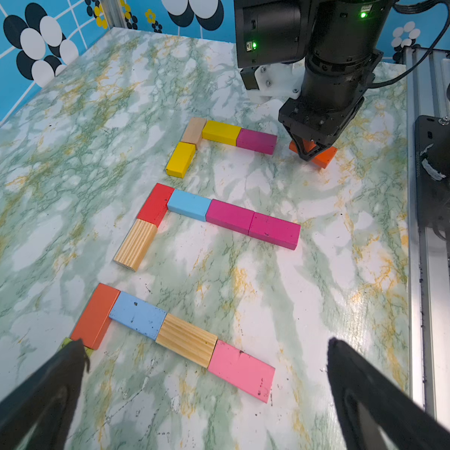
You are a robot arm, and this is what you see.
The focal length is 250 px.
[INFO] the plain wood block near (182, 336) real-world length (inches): 2
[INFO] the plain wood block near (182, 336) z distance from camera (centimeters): 26
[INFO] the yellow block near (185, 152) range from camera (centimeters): 40
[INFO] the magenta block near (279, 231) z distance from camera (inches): 12
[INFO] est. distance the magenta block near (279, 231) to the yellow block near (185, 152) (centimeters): 19
